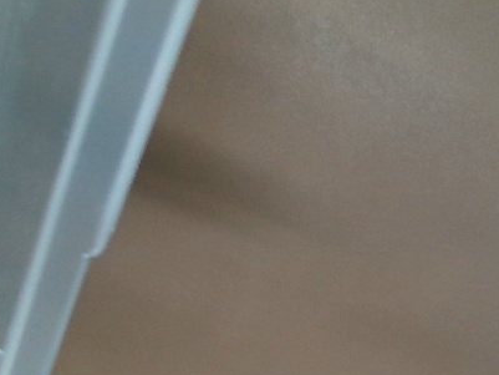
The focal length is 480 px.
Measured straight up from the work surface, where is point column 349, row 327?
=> Its height is 0.0 cm.
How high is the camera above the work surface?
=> It's 30.0 cm up.
